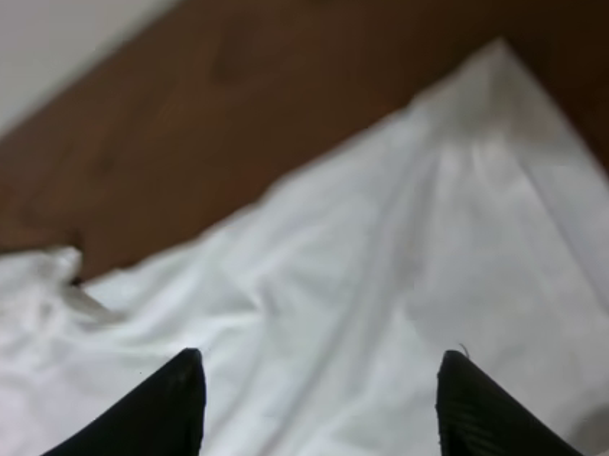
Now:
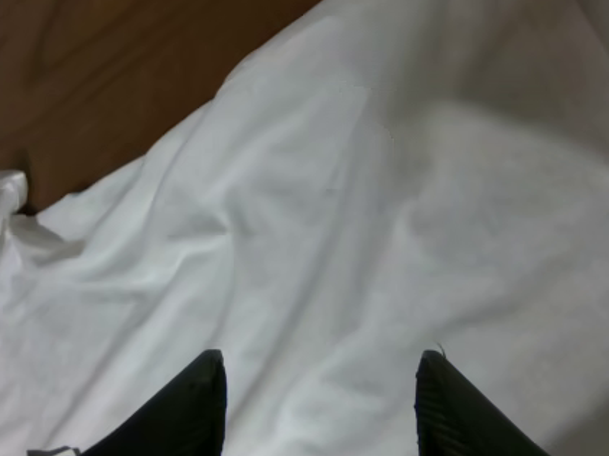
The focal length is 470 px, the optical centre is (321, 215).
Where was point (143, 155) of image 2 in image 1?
[186, 241]
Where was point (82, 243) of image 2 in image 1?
[126, 313]
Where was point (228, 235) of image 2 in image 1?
[259, 313]
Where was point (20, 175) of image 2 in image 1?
[76, 251]
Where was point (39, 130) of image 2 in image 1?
[98, 215]
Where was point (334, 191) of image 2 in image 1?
[348, 283]
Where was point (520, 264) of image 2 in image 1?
[486, 347]
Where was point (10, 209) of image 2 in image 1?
[62, 280]
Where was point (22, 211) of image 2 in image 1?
[73, 282]
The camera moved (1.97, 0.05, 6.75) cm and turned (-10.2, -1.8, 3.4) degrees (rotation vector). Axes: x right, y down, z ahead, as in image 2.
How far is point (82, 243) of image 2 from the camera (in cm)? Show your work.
Match in image 1: (126, 313)
Lens distortion: small
With the camera's turn undone = (126, 313) rotated by (10.2, 1.8, -3.4) degrees = (151, 238)
Shift in x = 151 - 82 = 69 px
Pixels from centre = 151 - 321 = -170 px
Depth = (focal length * move right - pixels from centre * move ahead) / shift = (470 * 1.97 - (-170) * 6.75) / 69 = (925.9 - (-1147.5)) / 69 = 2073.4 / 69 = 30.0 cm
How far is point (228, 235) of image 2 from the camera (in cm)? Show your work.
Match in image 1: (259, 313)
Lens distortion: small
With the camera's turn undone = (259, 313) rotated by (10.2, 1.8, -3.4) degrees = (278, 231)
Shift in x = 278 - 228 = 50 px
Pixels from centre = 278 - 321 = -43 px
Depth = (focal length * move right - pixels from centre * move ahead) / shift = (470 * 1.97 - (-43) * 6.75) / 50 = (925.9 - (-290.25)) / 50 = 1216.15 / 50 = 24.3 cm
